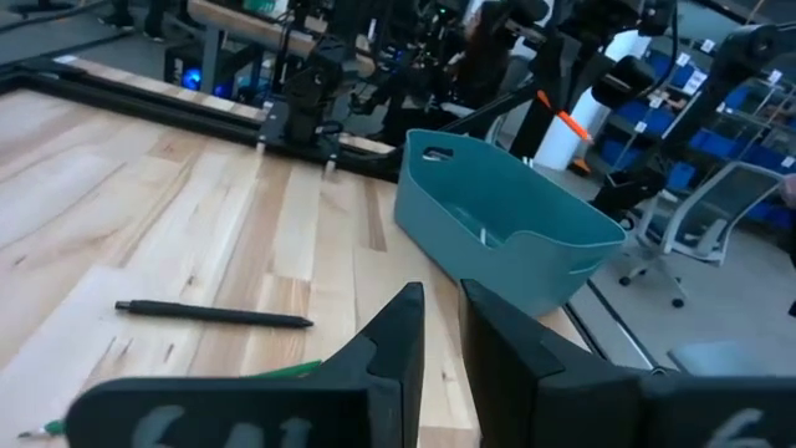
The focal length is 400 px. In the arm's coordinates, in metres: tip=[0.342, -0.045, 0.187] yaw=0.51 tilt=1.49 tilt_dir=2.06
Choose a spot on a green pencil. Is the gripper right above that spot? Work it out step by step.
Green pencil: pixel (54, 427)
Going straight down, the gripper lands: below the picture
Gap right in the picture ≈ -0.149 m
Gap up in the picture ≈ 0.061 m
Picture right, in the arm's axes = (cos(yaw), sin(yaw)) = (cos(0.51), sin(0.51)) = (0.873, 0.488)
Picture up, in the arm's axes = (-sin(yaw), cos(yaw)) = (-0.488, 0.873)
Move = gap right · picture right + gap up · picture up = -0.149 · (0.873, 0.488) + 0.061 · (-0.488, 0.873) = (-0.160, -0.019) m
New position = tip + move = (0.342, -0.045) + (-0.160, -0.019) = (0.182, -0.064) m
Length of the move = √((-0.160)² + (-0.019)²) = 0.161 m
Lined up (within 0.02 m)? 0.161 ≥ 0.02, so no
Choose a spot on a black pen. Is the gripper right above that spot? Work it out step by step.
Black pen: pixel (137, 306)
Going straight down, the gripper lands: below the picture
Gap right in the picture ≈ -0.161 m
Gap up in the picture ≈ 0.154 m
Picture right, in the arm's axes = (cos(yaw), sin(yaw)) = (cos(0.51), sin(0.51)) = (0.873, 0.488)
Picture up, in the arm's axes = (-sin(yaw), cos(yaw)) = (-0.488, 0.873)
Move = gap right · picture right + gap up · picture up = -0.161 · (0.873, 0.488) + 0.154 · (-0.488, 0.873) = (-0.216, 0.056) m
New position = tip + move = (0.342, -0.045) + (-0.216, 0.056) = (0.126, 0.011) m
Length of the move = √((-0.216)² + 0.056²) = 0.223 m
Lined up (within 0.02 m)? 0.223 ≥ 0.02, so no
